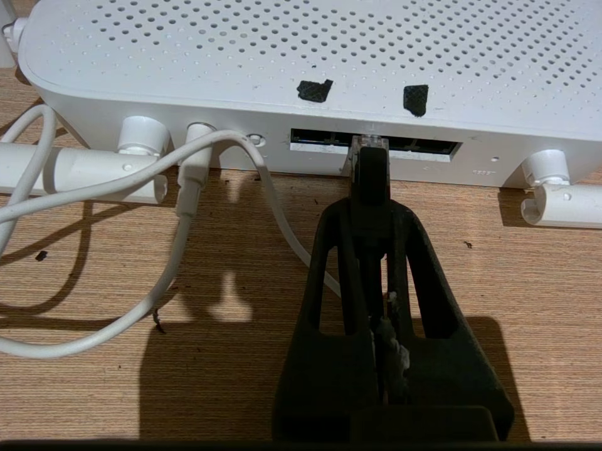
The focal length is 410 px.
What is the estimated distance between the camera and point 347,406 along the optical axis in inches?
2.67

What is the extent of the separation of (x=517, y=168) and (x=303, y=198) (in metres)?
0.08

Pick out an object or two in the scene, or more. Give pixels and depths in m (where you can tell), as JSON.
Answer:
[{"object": "router", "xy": [332, 62], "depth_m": 0.125}, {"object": "ethernet cable", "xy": [370, 142]}, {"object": "white cord", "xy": [118, 185]}]

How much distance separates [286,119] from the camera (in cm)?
12.2

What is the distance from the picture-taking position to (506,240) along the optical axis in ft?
0.47

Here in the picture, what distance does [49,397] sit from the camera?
0.382 ft

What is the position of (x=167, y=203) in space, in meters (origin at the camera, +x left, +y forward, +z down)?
(0.045, 0.143, -0.007)

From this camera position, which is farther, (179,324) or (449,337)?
(179,324)

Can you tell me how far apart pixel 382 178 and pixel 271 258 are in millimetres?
46

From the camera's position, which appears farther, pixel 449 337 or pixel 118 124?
pixel 118 124

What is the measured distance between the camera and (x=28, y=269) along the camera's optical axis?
0.432ft

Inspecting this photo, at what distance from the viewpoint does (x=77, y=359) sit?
12.1cm

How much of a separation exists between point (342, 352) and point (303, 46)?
94 mm

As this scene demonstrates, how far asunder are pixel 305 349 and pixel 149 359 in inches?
2.50

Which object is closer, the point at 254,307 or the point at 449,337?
the point at 449,337

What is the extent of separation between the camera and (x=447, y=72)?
0.414 feet

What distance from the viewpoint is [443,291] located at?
8.8cm

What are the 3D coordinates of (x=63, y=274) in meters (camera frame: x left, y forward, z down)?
(0.073, 0.131, 0.015)
